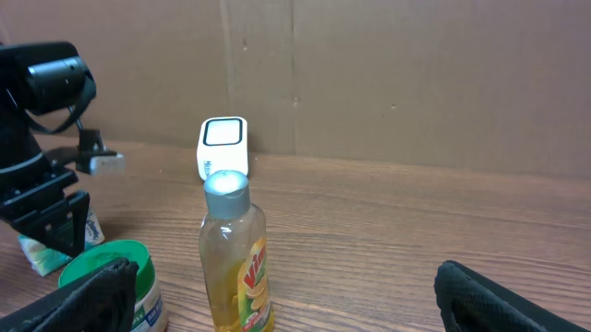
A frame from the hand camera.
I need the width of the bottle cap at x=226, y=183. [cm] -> 2.9
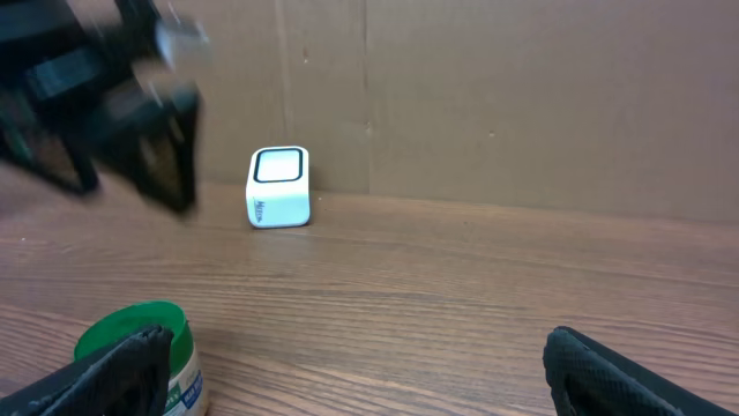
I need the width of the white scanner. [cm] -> 8.8
